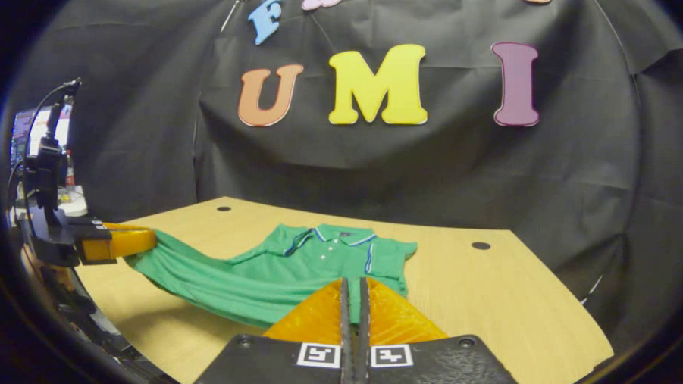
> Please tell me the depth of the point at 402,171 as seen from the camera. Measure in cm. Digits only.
74.1
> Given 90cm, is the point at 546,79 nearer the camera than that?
Yes.
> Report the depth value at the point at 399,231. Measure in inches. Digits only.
26.8
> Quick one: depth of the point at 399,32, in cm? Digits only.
63.2
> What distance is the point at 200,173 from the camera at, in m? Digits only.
1.012
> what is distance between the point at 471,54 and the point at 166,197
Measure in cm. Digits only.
134.3
